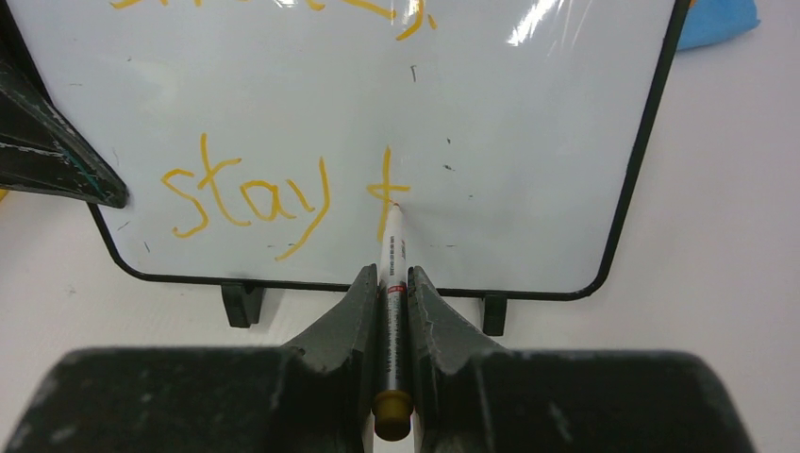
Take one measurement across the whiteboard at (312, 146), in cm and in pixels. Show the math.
True size: about 28.6 cm
Edges: (94, 146), (633, 146)
Apparent size = 633 - 94 = 539 px
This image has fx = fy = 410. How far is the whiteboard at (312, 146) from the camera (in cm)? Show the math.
Depth = focal length * true size / apparent size = 410 * 28.6 / 539 = 21.8 cm
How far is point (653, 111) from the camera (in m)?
0.187
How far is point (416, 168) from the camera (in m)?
0.214
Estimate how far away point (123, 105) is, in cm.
21.3
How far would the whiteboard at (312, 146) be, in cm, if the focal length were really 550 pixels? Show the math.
Depth = focal length * true size / apparent size = 550 * 28.6 / 539 = 29.2 cm
